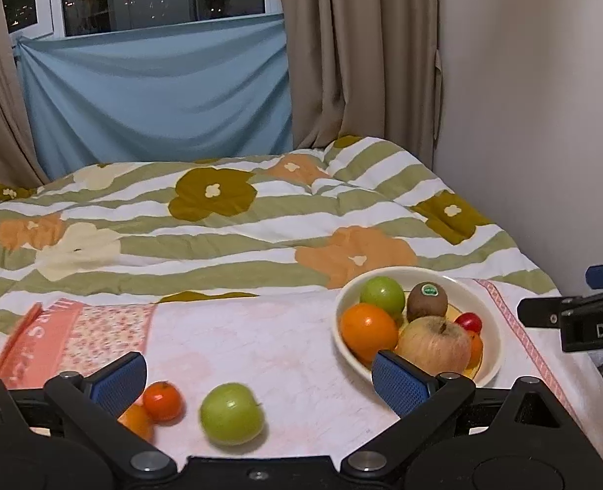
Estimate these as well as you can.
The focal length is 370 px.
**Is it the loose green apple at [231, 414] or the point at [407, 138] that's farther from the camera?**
the point at [407, 138]

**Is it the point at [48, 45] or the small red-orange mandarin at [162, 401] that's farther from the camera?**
the point at [48, 45]

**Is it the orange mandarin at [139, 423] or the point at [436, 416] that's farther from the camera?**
the orange mandarin at [139, 423]

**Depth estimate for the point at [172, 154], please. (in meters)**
around 1.489m

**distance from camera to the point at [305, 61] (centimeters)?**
around 122.9cm

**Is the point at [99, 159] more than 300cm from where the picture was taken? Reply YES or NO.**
NO

